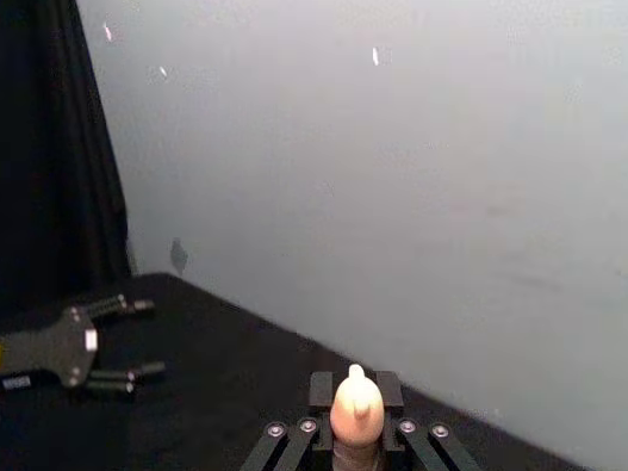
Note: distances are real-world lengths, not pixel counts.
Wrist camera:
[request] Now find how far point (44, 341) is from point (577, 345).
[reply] approximately 17.7 inches
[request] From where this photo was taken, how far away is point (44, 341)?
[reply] approximately 15.7 inches
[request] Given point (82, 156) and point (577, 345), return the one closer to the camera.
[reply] point (577, 345)
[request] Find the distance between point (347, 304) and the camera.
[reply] approximately 23.1 inches
